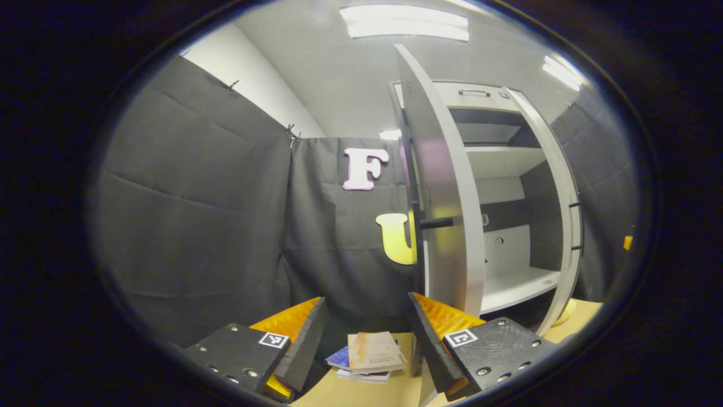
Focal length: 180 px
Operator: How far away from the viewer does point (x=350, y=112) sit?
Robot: Its depth is about 231.0 cm.
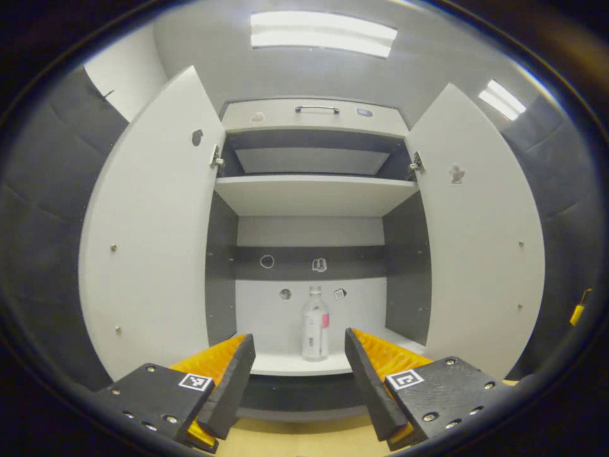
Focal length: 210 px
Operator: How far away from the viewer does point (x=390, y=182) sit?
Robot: Its depth is about 45.4 cm.
